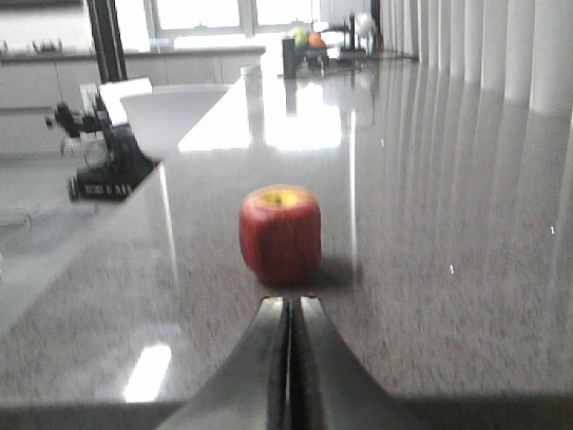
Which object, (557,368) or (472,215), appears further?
(472,215)

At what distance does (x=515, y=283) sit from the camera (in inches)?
16.04

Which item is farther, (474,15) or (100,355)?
(474,15)

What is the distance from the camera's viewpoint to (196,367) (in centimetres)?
32.8

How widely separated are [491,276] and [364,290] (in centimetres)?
10.4

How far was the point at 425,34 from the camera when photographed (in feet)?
6.401

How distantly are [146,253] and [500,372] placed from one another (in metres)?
0.321

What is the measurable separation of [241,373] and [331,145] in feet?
2.598

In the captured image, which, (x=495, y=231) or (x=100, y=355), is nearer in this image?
(x=100, y=355)

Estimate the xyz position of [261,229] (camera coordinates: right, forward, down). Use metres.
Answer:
(-0.020, 0.399, 0.011)

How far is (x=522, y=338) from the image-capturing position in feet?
1.114

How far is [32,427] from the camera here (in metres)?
0.315

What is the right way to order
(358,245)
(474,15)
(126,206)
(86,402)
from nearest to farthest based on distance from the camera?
(86,402), (358,245), (126,206), (474,15)

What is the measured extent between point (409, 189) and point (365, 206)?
7.9cm

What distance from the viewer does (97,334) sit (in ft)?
1.211

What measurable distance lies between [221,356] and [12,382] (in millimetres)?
127

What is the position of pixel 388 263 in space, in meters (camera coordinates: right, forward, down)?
(0.088, 0.450, 0.042)

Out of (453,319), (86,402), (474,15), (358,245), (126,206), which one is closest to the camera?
(86,402)

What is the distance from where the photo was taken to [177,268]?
18.06 inches

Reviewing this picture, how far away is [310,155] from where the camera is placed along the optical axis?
2.632 feet

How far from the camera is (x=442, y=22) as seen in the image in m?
1.659

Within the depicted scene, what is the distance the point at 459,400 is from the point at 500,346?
5.8 centimetres

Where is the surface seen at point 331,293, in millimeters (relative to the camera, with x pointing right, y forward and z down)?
(35, 407, 61)
